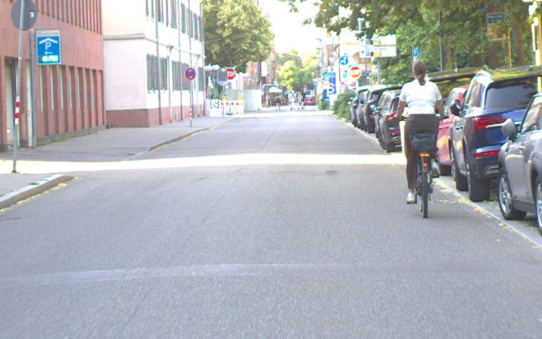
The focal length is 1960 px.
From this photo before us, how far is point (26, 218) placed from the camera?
26165 millimetres

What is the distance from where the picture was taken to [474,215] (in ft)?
75.1

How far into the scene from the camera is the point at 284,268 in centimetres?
1634

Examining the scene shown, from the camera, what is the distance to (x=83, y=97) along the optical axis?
67.4 metres

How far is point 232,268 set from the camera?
16.5 meters

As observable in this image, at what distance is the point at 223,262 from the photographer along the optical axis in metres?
17.0
